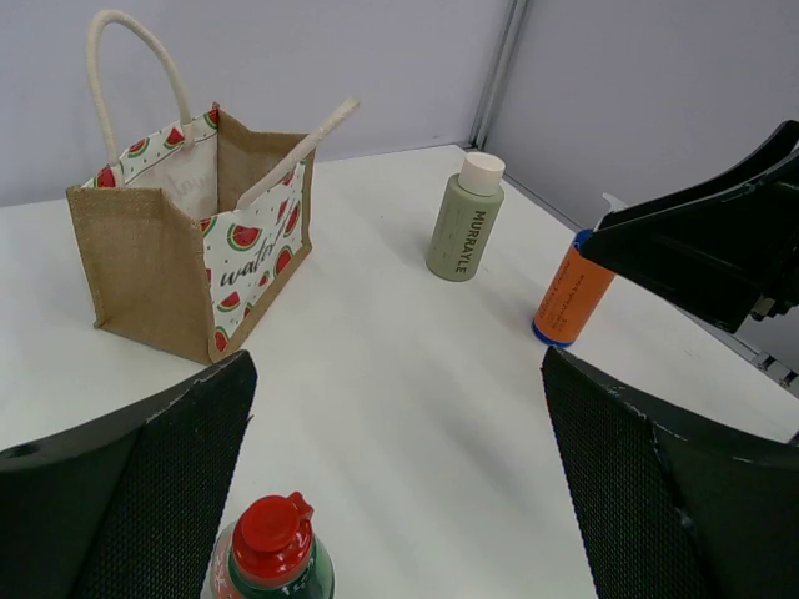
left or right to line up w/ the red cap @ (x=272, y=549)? It's left for the red cap @ (x=272, y=549).
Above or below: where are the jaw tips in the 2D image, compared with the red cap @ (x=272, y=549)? The jaw tips appear above the red cap @ (x=272, y=549) in the 2D image.
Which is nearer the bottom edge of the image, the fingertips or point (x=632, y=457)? Point (x=632, y=457) is closer to the bottom edge than the fingertips.
